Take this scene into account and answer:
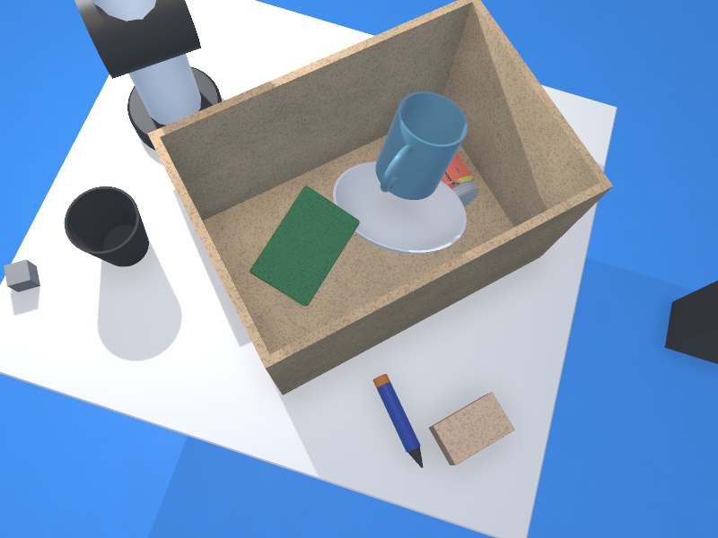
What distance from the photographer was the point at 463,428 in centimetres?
71.3

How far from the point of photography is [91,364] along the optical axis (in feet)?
2.459

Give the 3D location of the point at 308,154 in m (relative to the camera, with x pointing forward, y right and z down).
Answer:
(0.794, -0.065, -0.147)

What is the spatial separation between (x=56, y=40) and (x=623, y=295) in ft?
5.196

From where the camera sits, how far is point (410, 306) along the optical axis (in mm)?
638

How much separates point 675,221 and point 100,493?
1.485 metres

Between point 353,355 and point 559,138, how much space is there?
1.118 feet

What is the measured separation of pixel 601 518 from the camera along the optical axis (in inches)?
52.38

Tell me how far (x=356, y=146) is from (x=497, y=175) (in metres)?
0.193

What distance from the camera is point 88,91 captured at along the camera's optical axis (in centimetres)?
158.3

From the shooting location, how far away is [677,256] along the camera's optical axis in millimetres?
1523

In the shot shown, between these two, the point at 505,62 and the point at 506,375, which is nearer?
the point at 505,62

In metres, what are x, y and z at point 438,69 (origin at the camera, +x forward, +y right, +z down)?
(0.767, 0.099, -0.248)

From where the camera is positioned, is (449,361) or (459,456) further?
(449,361)

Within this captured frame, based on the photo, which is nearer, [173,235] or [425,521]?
[173,235]

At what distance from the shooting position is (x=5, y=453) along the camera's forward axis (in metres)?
1.312

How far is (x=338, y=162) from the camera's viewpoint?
0.844 m

